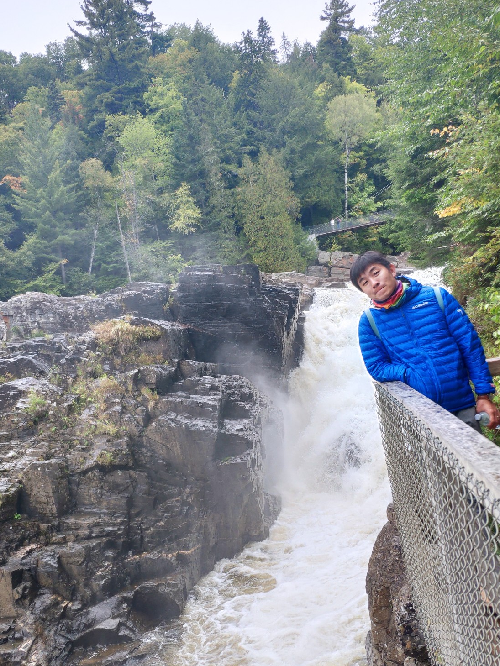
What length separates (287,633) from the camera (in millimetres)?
7286

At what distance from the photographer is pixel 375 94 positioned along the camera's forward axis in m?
37.3

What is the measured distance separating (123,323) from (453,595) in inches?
422

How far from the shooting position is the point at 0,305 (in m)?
19.3

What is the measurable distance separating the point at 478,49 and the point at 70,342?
10528mm

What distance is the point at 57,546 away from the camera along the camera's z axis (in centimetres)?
825

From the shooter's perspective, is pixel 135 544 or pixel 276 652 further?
pixel 135 544

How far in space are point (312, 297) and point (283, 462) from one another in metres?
8.32

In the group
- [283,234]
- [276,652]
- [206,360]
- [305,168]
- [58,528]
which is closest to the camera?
[276,652]

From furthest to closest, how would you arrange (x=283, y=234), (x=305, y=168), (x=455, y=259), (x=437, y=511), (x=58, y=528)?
(x=305, y=168)
(x=283, y=234)
(x=455, y=259)
(x=58, y=528)
(x=437, y=511)

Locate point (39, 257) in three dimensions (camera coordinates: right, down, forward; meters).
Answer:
(-11.83, -4.25, 26.20)

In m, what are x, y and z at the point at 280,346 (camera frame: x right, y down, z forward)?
(0.97, 0.44, 15.54)

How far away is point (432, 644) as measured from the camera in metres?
2.91

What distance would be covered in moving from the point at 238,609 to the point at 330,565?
193cm

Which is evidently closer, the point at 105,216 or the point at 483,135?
the point at 483,135

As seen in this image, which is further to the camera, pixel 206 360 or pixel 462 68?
pixel 206 360

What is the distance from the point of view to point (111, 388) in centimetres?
1068

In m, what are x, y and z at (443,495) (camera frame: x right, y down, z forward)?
(0.81, 0.68, 2.00)

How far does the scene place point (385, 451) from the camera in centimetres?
340

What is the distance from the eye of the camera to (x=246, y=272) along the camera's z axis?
1571 centimetres

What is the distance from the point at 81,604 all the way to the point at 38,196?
24.3 m

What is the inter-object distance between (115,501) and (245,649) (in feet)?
11.7

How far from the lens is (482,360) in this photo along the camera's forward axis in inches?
111
